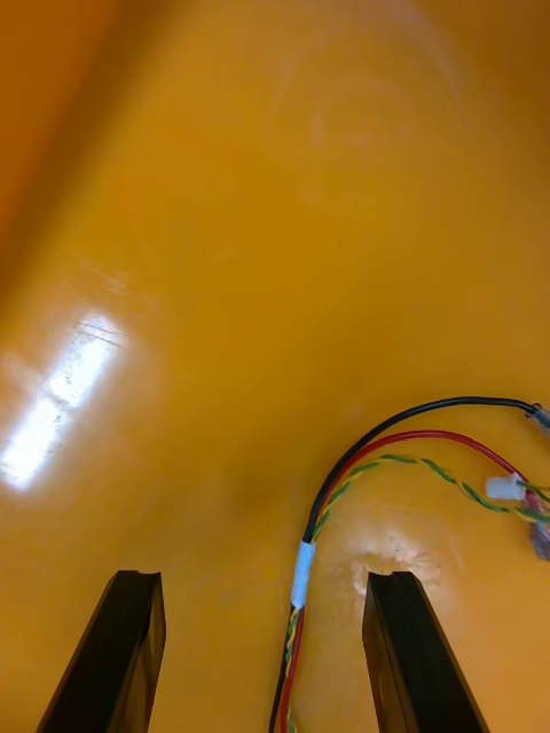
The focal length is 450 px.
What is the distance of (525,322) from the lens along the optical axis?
111mm

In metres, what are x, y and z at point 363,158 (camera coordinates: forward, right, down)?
(0.102, 0.022, -0.047)

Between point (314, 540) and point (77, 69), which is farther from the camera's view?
point (314, 540)

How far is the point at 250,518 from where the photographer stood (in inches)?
5.22

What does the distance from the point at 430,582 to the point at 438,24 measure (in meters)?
0.144

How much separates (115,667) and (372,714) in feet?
0.392

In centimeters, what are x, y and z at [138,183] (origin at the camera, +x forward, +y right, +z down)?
(10.6, -3.0, -4.3)

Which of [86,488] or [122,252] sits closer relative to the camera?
[122,252]

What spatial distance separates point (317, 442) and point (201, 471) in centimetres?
3.4

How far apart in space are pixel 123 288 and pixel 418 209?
7.4cm

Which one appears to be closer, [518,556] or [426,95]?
[426,95]

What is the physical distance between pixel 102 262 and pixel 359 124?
0.225 feet

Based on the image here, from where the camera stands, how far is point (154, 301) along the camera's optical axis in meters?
0.115

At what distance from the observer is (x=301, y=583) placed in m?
0.137

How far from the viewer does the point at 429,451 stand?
12.3 centimetres

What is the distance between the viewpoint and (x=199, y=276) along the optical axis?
112 mm

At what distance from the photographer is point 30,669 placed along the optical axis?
15.7 cm

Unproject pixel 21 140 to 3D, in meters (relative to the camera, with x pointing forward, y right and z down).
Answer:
(0.096, -0.052, -0.048)

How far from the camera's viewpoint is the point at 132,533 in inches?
5.38

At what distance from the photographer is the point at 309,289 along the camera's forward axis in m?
0.111

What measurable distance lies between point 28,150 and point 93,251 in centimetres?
2.5
